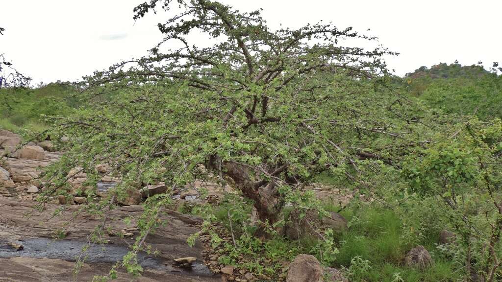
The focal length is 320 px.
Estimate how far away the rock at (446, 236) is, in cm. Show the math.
Endpoints: (438, 236), (454, 236)
Actual size ≈ 27.7 cm
Size in pixels = 454 - 438 = 16 px
Distance from the camera = focal length × actual size / size in pixels = 320 × 27.7 / 16 = 554.0 cm
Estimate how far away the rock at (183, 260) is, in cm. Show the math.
Endpoints: (173, 260), (196, 260)
Actual size ≈ 37.5 cm
Size in pixels = 196 - 173 = 23 px
Distance from the camera = focal length × actual size / size in pixels = 320 × 37.5 / 23 = 521.7 cm
